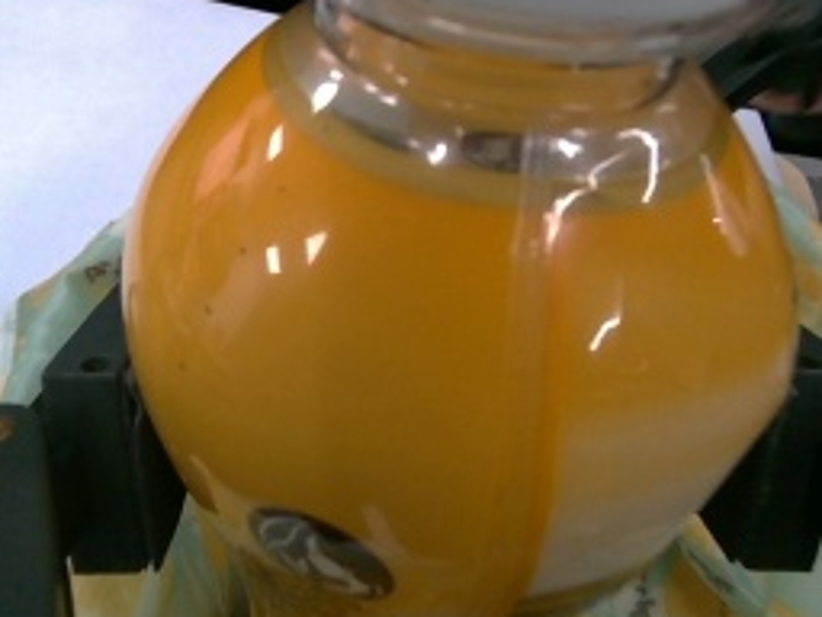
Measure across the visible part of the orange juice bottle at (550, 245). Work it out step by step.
True size: about 6.3 cm
Edge pixels: (130, 245), (781, 245)
Apparent size = 781 - 130 = 651 px
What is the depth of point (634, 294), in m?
0.056
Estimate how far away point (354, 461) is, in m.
0.059
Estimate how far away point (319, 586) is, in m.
0.069
